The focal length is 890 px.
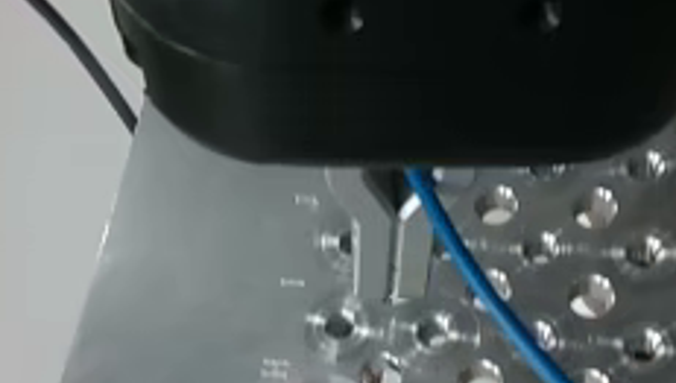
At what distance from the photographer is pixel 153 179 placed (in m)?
0.217

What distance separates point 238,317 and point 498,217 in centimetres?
6.1

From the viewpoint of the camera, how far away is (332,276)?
7.64 inches

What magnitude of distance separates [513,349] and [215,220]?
2.95 inches

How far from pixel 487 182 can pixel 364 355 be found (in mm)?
47

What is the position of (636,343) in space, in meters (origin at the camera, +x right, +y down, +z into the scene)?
(0.058, 0.030, 0.172)

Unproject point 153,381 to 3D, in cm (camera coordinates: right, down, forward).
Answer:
(-4.0, 4.1, 19.1)

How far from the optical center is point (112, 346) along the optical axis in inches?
7.78

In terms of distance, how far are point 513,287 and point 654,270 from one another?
2.8cm

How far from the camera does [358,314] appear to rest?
7.41 inches

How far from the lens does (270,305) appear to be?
0.194 metres

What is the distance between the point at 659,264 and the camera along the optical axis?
0.586ft

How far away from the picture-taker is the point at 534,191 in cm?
19.3

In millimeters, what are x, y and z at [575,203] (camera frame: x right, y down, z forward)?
(50, 3, 189)

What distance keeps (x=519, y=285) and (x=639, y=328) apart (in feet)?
0.081

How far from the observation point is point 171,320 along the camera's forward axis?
197 millimetres

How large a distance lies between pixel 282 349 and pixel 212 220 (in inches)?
1.48

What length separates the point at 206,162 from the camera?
8.50 inches
